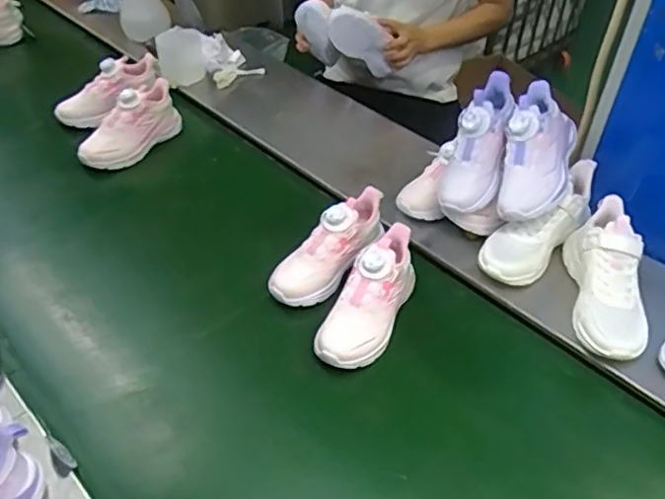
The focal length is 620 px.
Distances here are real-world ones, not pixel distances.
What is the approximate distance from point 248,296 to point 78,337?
0.242 meters

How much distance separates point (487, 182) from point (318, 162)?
2.115 feet

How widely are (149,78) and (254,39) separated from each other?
1114mm

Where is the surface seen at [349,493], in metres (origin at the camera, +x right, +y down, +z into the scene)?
(0.020, 0.282, 0.712)

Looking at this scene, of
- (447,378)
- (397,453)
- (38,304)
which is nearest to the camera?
(397,453)

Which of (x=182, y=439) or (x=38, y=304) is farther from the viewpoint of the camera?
(x=38, y=304)

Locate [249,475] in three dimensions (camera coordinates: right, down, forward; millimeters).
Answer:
(-98, 267, 725)

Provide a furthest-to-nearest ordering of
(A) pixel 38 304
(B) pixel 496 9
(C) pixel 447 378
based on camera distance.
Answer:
(B) pixel 496 9
(A) pixel 38 304
(C) pixel 447 378

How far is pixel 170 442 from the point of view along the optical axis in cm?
75.9

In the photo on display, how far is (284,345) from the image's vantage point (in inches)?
33.22

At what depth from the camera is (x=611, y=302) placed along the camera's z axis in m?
0.814

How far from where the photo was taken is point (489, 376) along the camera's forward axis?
2.711 ft

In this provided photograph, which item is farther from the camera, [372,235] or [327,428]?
[372,235]

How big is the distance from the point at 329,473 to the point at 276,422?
0.091 m

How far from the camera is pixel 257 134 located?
4.276 feet

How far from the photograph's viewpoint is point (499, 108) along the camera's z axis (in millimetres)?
934

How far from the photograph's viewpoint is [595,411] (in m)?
0.778

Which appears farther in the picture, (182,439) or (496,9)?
(496,9)

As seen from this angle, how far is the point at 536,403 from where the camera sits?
791mm

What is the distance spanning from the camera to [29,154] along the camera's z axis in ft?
3.973

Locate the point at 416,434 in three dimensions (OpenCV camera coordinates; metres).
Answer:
(0.105, 0.231, 0.769)

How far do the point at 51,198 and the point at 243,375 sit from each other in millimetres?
588

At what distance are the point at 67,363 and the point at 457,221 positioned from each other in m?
0.594
